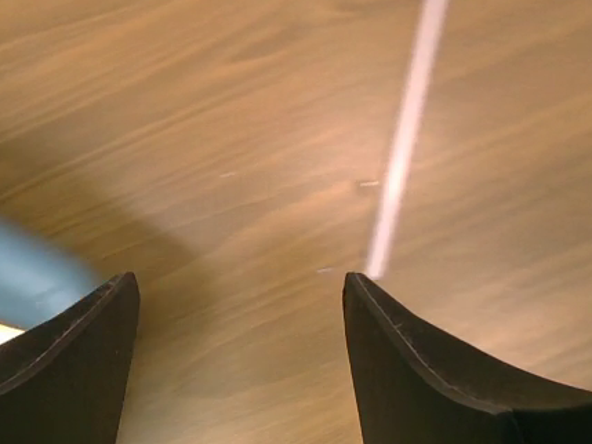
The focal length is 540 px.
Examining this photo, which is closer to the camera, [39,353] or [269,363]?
[39,353]

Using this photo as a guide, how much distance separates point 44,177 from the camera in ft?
0.880

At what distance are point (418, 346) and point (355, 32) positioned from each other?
0.209 metres

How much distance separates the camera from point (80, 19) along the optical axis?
0.883ft

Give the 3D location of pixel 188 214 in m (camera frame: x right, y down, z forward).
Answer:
(-0.054, -0.004, 0.267)

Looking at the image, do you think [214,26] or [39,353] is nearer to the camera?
[39,353]

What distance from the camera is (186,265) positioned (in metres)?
0.267

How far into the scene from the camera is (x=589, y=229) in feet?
0.870

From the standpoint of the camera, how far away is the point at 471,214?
0.266m

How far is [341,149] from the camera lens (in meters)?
0.267

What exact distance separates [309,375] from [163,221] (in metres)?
0.105

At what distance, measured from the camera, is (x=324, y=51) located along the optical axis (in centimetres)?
26.8

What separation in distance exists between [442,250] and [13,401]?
22.3 cm

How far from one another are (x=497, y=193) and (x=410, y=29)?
9.0cm

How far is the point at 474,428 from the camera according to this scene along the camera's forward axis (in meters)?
0.058

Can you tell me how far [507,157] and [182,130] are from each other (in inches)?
6.24

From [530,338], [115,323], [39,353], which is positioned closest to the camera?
[39,353]

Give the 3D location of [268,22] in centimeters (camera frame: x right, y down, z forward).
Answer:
(-1.4, -9.9, 26.8)

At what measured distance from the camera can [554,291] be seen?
265 mm

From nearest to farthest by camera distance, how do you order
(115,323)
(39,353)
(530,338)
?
1. (39,353)
2. (115,323)
3. (530,338)

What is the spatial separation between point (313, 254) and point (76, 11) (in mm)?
174

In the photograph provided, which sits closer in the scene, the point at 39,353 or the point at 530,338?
the point at 39,353

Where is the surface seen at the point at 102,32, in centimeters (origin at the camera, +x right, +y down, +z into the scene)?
(-9.9, -9.7, 26.9)
